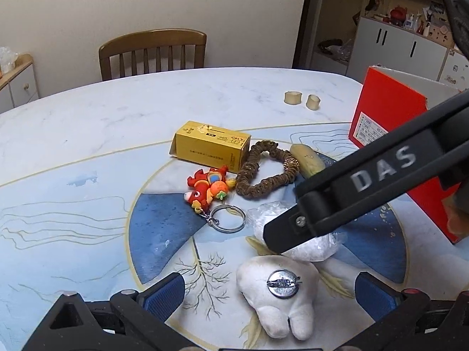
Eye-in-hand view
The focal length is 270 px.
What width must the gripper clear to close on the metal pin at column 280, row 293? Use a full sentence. To grasp the metal pin at column 280, row 293, the gripper must open about 0.8 inches.
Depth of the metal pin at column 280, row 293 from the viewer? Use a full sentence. The camera is separated from the metal pin at column 280, row 293 by 5.8 inches.
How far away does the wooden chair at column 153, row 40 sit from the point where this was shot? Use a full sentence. The depth of the wooden chair at column 153, row 40 is 33.4 inches.
